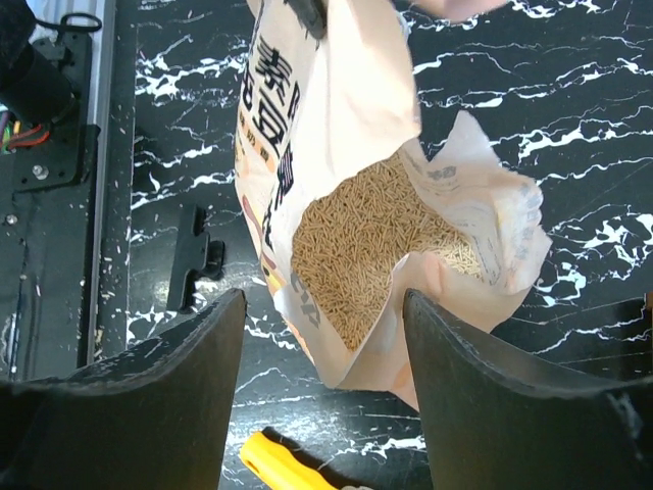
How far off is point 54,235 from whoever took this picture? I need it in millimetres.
About 388 mm.
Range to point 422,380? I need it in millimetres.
About 122 mm.
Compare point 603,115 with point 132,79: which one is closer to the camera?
Point 603,115.
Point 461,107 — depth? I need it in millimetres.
About 388 mm.
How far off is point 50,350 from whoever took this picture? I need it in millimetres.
About 353 mm.
